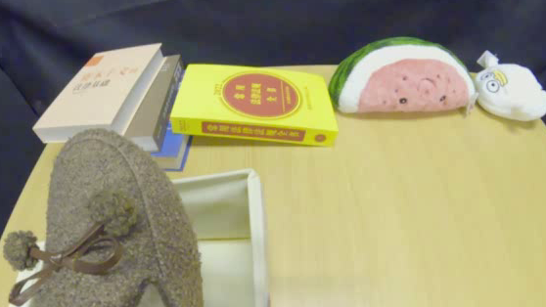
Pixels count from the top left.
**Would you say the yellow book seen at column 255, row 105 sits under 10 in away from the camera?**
No.

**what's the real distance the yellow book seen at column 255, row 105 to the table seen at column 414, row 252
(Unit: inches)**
13.8 in.

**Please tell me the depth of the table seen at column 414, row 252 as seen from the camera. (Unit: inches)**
14.6 in.

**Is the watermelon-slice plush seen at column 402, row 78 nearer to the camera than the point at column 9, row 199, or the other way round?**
The watermelon-slice plush seen at column 402, row 78.

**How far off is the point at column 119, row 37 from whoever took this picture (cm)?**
70.9 cm.

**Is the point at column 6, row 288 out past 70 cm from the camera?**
No.

